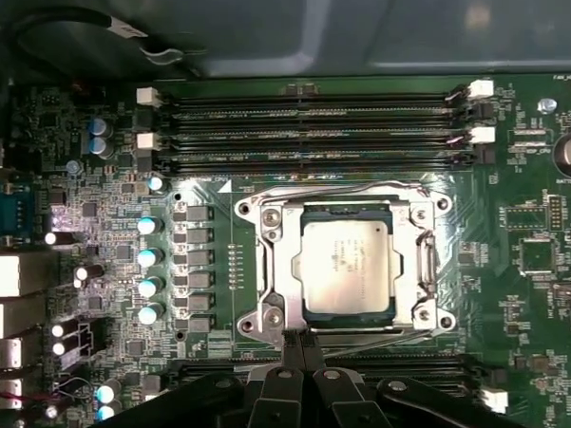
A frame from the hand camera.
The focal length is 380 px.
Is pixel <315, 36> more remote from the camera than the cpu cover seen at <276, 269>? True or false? False
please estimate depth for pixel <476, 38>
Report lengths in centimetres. 15.3 centimeters.
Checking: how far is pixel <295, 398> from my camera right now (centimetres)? I'd say 9.4 centimeters.
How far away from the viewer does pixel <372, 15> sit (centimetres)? Maybe 13.4 centimeters.
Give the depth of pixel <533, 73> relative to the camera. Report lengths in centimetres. 18.4 centimeters or so.
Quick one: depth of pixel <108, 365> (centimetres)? Estimated at 17.7 centimeters.
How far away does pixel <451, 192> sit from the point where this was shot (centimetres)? The depth is 18.1 centimeters.
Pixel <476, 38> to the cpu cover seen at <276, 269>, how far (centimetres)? Roughly 12.8 centimeters in a straight line.
